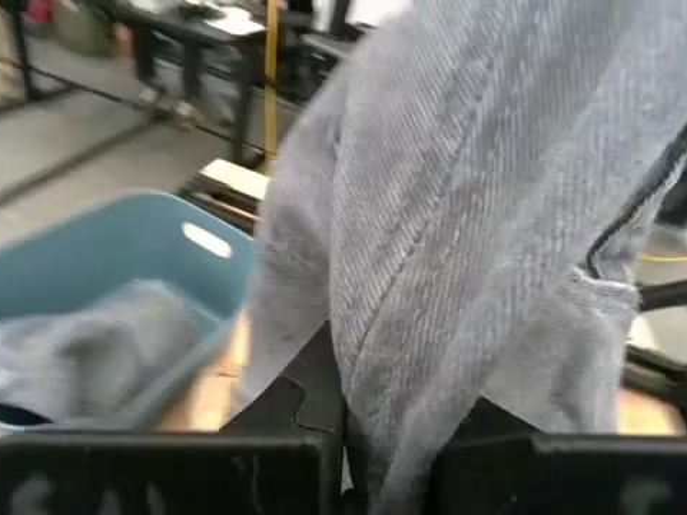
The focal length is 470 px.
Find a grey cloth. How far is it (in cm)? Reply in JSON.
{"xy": [65, 366], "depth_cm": 33.4}
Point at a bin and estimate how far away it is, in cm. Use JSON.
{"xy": [145, 238], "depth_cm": 52.2}
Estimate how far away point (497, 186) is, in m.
0.075
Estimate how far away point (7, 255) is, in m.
0.402
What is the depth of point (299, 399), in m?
0.067
